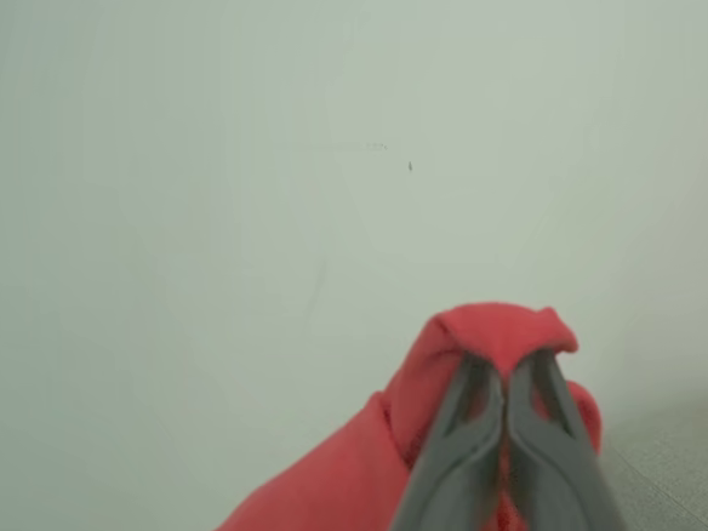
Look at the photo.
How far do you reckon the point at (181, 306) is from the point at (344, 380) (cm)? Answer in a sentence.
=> Between the point at (181, 306) and the point at (344, 380), the distance is 18.0 centimetres.
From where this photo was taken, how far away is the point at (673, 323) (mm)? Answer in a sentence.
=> The point at (673, 323) sits 771 millimetres from the camera.
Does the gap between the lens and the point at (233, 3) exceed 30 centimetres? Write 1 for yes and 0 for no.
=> 1
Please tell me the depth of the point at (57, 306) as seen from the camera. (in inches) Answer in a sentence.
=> In this image, the depth of the point at (57, 306) is roughly 22.0 inches.
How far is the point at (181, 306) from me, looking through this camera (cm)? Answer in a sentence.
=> Seen from the camera, the point at (181, 306) lies at a depth of 58.6 centimetres.
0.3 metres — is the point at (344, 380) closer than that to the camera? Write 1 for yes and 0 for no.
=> 0
